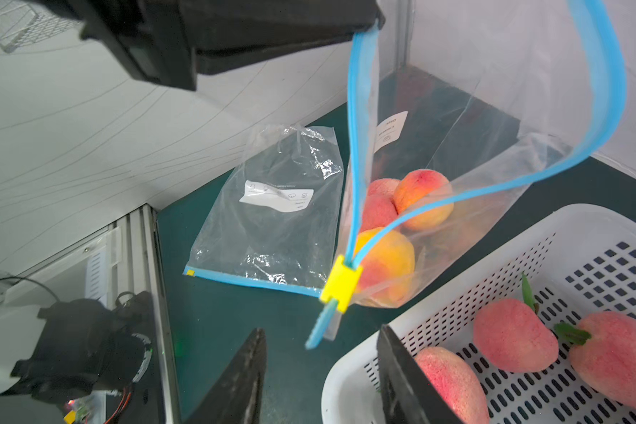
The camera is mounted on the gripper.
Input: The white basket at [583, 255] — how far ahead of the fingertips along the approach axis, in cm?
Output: Approx. 16 centimeters
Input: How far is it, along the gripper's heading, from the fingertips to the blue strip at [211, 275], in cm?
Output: Approx. 26 centimeters
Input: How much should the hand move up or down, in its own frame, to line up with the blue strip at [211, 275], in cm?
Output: 20 centimeters down
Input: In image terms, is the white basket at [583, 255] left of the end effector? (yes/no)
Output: No
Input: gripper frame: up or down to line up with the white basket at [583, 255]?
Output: Down
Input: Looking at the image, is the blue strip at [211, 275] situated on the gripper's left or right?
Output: Left
